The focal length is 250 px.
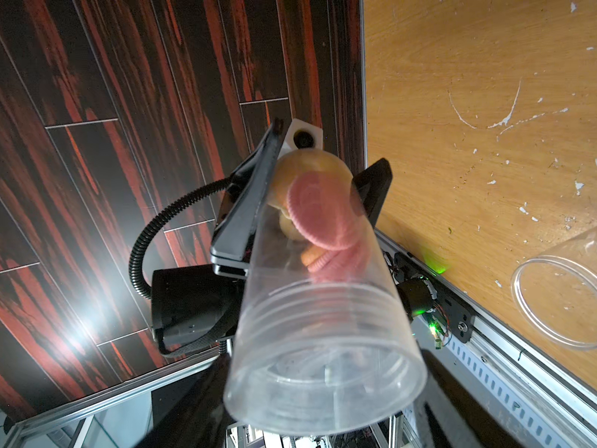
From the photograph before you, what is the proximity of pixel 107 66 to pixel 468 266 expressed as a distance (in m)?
0.702

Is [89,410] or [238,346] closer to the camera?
[238,346]

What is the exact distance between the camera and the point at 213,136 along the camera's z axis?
0.565 meters

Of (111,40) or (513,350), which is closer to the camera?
(513,350)

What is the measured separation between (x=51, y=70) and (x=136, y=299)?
1.501ft

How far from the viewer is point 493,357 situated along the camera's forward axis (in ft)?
1.196

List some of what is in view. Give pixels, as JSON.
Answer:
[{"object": "clear jar", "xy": [325, 318]}]

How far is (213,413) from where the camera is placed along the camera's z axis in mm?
84

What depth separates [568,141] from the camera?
0.733ft

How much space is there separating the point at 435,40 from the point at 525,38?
0.124 meters

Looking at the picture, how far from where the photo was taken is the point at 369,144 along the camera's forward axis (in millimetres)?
566

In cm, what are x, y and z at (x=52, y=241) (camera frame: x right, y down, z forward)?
(-49.8, 3.3, 55.4)

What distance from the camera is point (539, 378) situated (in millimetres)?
303

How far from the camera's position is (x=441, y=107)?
35.4 cm

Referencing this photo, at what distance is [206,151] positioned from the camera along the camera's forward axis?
57.2 cm

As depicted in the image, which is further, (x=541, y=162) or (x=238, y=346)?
(x=541, y=162)

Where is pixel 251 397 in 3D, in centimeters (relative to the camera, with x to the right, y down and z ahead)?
(-1.4, 5.0, 7.9)

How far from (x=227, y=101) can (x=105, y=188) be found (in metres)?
0.298
